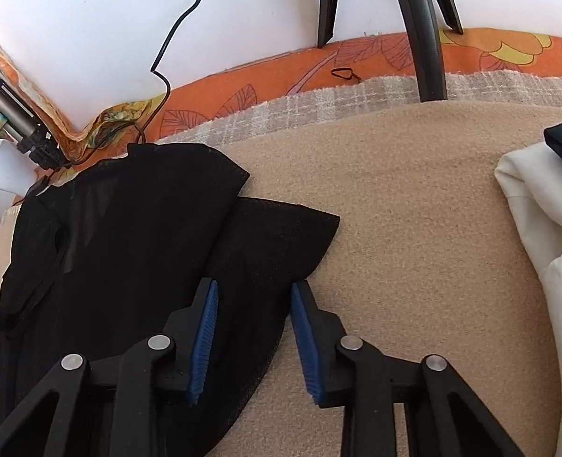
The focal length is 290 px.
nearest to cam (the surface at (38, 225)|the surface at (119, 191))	surface at (119, 191)
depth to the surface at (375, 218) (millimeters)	125
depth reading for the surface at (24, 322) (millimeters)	178
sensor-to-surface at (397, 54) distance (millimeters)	183
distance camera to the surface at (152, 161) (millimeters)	197
